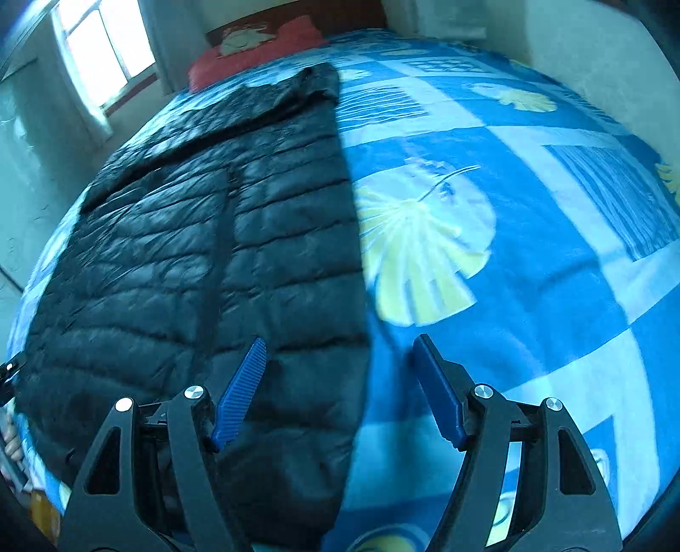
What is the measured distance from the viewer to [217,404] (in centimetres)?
6.8

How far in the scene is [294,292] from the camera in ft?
0.48

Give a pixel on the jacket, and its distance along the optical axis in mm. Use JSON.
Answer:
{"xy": [204, 263], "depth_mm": 172}

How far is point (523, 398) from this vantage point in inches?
3.61

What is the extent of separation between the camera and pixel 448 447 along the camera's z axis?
0.09 m

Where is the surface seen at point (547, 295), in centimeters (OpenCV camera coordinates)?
(11.7, 1.2, 11.5)

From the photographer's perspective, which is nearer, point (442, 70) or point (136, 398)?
point (136, 398)

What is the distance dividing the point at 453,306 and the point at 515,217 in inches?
3.29

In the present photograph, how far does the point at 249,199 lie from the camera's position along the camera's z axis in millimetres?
206

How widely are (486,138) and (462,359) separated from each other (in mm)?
211

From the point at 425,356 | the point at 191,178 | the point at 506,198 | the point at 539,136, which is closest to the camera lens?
the point at 425,356

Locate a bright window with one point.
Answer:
(106, 55)

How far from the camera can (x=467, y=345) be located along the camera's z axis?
115mm

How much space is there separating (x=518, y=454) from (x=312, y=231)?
175mm

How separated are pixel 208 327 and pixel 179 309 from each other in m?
0.03

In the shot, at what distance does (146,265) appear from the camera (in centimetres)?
18.5

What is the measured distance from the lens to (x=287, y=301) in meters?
0.14

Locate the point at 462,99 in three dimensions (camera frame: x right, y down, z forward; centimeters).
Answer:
(15.9, -23.0, 26.1)

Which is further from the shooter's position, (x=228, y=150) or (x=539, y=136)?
(x=228, y=150)
